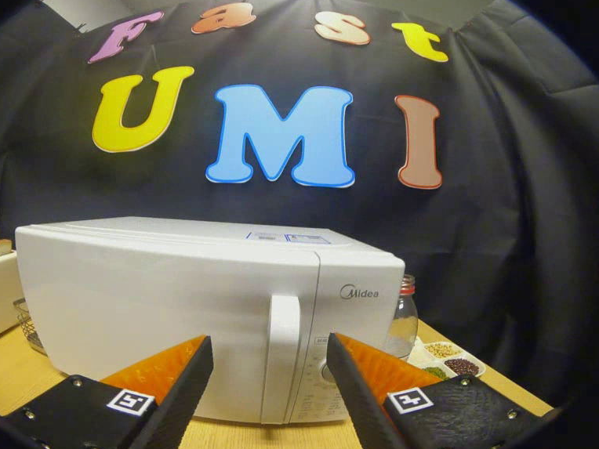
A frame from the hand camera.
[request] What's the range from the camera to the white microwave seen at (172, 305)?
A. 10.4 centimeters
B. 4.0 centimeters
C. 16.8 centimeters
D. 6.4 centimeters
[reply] C
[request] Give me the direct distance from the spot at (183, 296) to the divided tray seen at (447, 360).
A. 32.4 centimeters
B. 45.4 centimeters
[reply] B
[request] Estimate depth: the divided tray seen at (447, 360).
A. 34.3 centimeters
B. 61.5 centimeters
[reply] A
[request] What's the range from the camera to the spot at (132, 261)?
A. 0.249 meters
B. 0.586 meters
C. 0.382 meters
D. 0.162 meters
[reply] D
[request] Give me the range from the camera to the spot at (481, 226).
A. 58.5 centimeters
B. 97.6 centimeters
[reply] A
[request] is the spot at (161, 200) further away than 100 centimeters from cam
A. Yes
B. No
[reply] B
